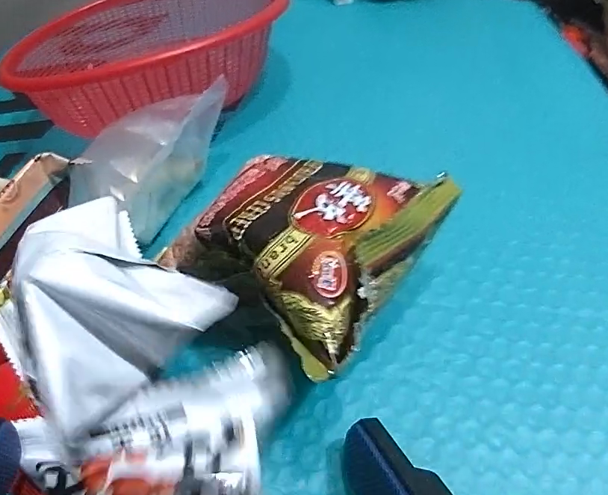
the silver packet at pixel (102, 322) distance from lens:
9.3 centimeters.
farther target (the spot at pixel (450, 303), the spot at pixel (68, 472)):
The spot at pixel (450, 303).
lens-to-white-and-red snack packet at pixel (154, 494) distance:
8.5 centimeters.
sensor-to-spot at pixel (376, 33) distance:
31.9 centimeters.
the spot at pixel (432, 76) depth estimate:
26.3 centimeters.
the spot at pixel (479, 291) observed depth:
15.5 centimeters.
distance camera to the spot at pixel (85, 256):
9.6 centimeters.
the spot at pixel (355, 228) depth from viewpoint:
11.0 centimeters.
